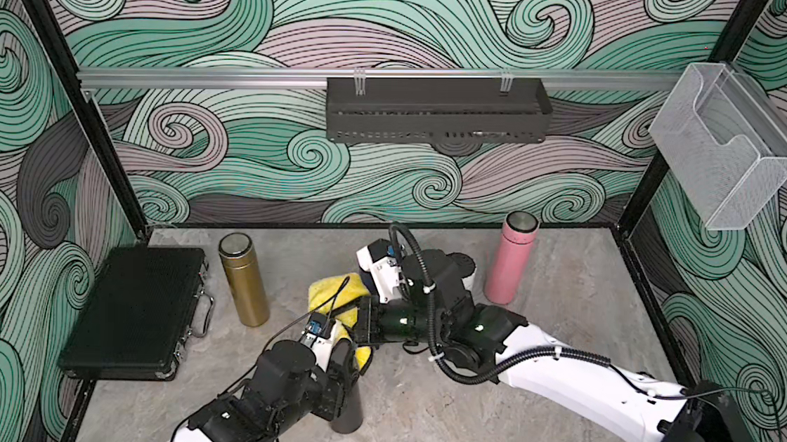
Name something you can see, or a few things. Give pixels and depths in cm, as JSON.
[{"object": "gold thermos", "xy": [237, 253], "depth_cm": 89.8}, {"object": "black case", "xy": [139, 316], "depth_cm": 100.2}]
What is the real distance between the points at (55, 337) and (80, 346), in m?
0.046
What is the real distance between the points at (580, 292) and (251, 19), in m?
0.860
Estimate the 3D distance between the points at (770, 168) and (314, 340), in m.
0.726
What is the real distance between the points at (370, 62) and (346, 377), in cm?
60.2
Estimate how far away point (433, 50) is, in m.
0.948
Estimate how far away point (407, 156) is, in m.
1.134
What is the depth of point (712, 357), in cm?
98.2
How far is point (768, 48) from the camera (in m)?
0.850
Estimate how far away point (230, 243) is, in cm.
90.8
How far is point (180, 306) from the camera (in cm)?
101.6
